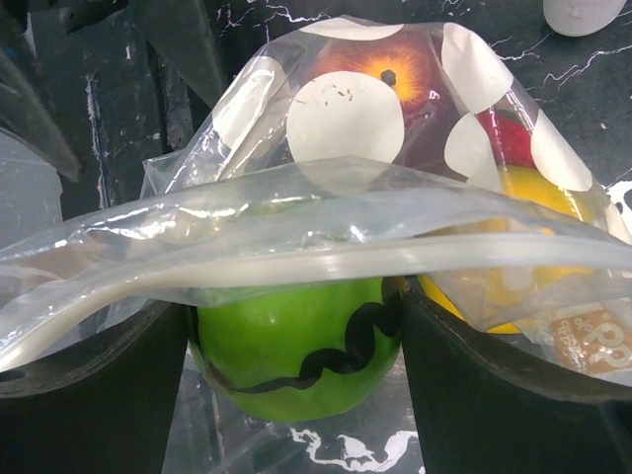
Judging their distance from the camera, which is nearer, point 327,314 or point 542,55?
point 327,314

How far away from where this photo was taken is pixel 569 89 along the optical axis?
0.221 meters

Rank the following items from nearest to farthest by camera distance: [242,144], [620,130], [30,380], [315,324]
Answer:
[30,380] < [315,324] < [242,144] < [620,130]

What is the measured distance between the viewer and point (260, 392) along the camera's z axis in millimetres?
123

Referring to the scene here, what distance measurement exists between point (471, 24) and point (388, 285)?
18.1cm

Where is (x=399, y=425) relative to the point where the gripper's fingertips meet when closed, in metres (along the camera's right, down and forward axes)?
(0.057, 0.093, 0.108)

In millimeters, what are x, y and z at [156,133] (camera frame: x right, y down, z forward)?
(-126, -81, 332)

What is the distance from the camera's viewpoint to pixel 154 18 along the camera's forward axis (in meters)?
0.233

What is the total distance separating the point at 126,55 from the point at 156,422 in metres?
0.325

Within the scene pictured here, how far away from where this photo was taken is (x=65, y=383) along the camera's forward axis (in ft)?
0.224

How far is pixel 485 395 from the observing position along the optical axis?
8.2cm

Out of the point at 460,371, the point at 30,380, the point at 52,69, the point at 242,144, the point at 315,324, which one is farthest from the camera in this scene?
the point at 52,69

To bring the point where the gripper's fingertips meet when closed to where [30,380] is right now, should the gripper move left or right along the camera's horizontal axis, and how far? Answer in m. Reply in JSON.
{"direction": "left", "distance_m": 0.040}

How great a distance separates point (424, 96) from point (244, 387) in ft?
0.357

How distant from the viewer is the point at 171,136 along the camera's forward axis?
331 mm

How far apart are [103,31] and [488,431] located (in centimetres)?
40.2

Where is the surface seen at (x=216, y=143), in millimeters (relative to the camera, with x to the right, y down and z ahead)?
(-36, -34, 155)

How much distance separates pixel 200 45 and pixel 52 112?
0.097 metres

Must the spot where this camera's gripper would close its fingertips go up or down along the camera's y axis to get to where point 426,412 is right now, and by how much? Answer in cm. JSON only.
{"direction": "down", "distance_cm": 2.8}

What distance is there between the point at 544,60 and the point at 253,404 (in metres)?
0.220

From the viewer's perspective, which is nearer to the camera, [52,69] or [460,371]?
[460,371]

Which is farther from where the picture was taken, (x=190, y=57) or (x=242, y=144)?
(x=190, y=57)

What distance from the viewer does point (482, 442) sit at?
83mm

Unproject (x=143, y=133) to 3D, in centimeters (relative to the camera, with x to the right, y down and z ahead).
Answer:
(-13.8, -8.2, 33.7)

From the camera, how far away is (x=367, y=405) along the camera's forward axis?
0.868 ft

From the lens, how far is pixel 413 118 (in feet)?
0.469

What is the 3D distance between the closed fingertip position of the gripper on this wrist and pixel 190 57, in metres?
0.161
